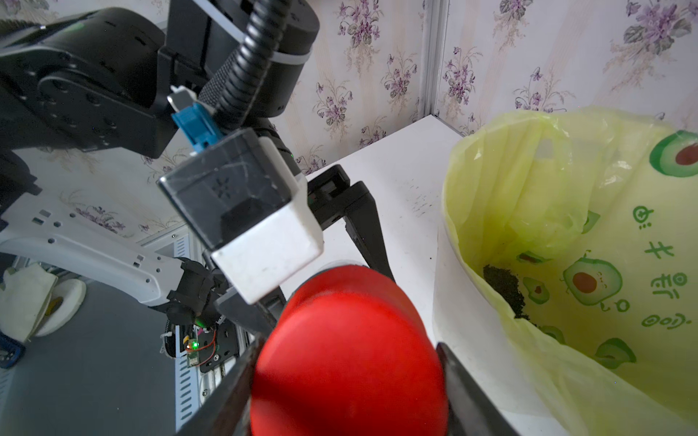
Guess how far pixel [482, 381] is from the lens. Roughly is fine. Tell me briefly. Pixel [482, 381] sits 29 centimetres from the camera.
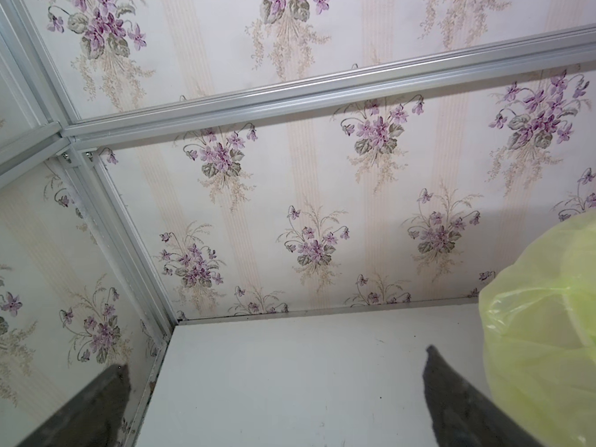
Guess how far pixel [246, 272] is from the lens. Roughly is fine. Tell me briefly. Pixel [246, 272] sits 54 centimetres from the camera.
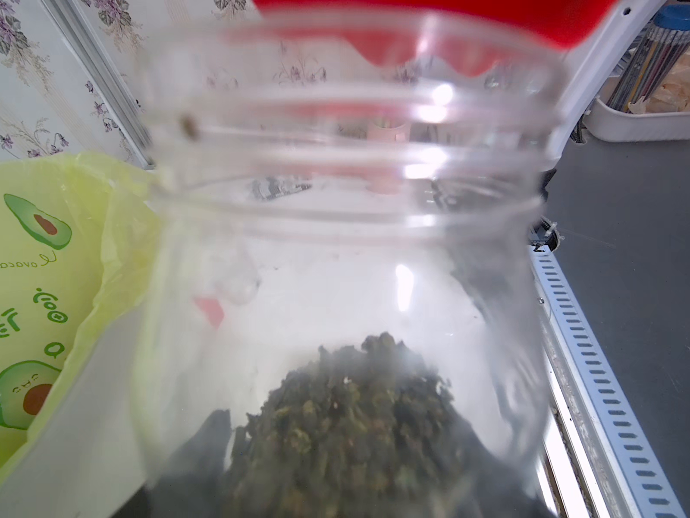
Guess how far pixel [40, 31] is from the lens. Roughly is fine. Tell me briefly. Pixel [40, 31] sits 50 centimetres from the camera.
